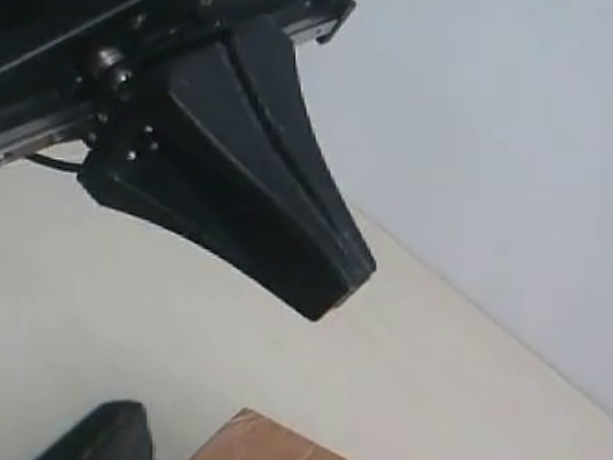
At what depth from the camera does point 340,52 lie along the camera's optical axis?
899 mm

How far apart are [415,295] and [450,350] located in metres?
0.079

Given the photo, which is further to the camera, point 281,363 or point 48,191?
point 48,191

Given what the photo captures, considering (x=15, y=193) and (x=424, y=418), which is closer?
(x=424, y=418)

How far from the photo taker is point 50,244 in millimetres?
781

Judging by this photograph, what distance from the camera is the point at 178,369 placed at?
678 mm

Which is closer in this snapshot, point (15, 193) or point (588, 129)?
point (588, 129)

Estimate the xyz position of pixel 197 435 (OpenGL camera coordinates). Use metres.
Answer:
(-0.073, -0.139, -0.624)

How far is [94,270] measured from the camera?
0.763 metres

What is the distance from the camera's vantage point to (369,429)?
0.667m

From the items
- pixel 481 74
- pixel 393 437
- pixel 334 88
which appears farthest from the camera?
pixel 334 88

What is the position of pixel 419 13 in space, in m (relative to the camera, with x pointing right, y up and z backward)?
(0.101, 0.195, -0.802)

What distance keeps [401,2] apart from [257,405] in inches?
15.27

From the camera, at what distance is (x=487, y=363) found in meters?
0.771

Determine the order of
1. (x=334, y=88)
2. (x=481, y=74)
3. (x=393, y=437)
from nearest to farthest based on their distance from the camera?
(x=393, y=437)
(x=481, y=74)
(x=334, y=88)

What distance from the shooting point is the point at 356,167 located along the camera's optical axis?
0.914 m

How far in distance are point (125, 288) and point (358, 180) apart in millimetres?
277

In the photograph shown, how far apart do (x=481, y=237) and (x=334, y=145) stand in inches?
8.19

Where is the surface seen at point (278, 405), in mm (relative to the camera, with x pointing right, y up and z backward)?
(-20, -128, -666)

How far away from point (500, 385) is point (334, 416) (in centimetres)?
16.0

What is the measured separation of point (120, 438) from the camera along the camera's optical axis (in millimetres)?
108

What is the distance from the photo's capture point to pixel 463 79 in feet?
2.545

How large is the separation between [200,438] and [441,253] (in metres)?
0.317
